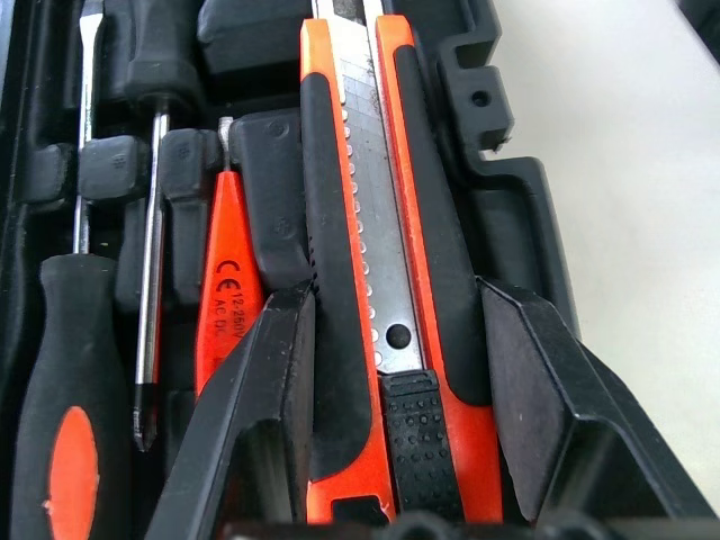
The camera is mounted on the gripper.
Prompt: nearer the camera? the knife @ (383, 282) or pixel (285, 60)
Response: The knife @ (383, 282)

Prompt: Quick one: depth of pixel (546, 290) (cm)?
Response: About 9.4cm

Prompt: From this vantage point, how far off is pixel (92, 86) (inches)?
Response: About 5.3in

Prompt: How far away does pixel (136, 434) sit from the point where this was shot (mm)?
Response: About 102mm

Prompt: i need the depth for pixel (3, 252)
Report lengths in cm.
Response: About 11.4cm

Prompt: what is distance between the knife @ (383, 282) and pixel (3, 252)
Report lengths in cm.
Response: About 9.9cm

